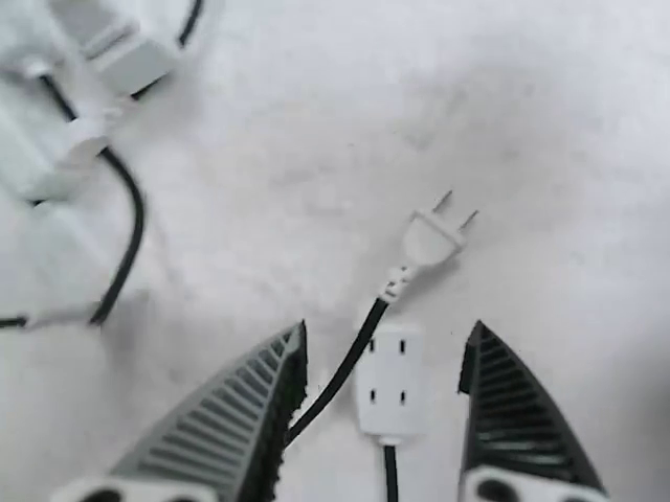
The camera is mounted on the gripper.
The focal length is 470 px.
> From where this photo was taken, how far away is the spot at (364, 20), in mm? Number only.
187
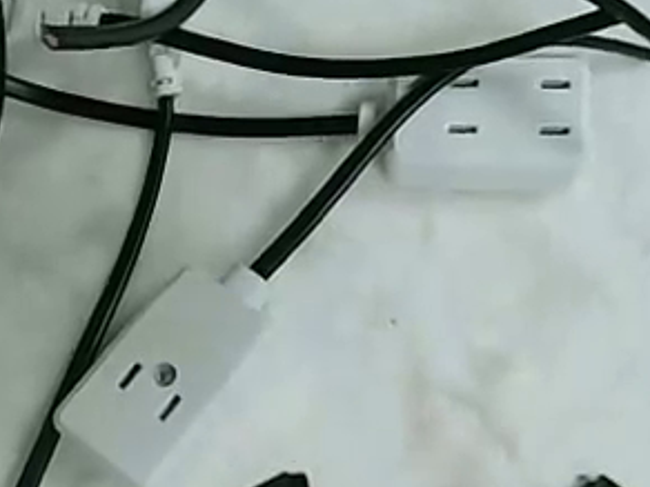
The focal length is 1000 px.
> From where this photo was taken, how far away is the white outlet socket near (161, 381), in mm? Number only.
229
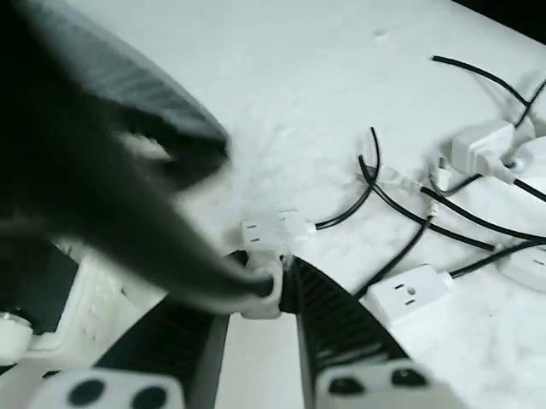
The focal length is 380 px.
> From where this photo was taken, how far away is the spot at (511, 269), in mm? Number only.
266
